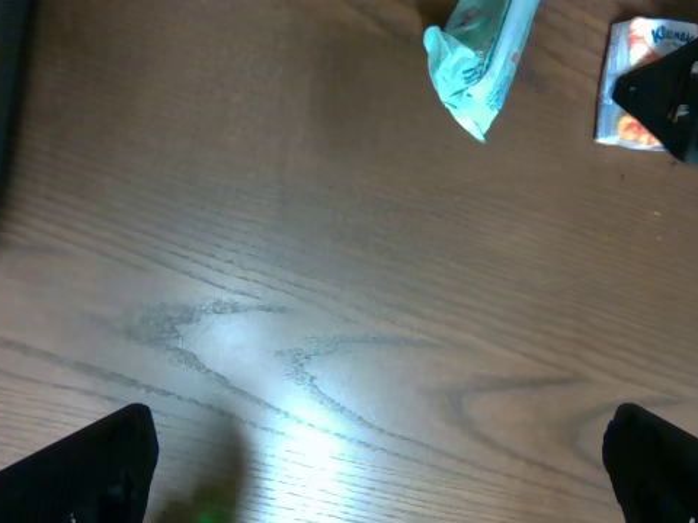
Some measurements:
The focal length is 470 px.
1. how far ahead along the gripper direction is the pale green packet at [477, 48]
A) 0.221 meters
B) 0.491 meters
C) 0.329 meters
A)
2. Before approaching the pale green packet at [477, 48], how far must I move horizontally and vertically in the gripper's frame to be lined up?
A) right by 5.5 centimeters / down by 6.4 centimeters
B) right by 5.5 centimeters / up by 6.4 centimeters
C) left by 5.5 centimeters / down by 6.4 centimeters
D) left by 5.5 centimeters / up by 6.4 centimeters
B)
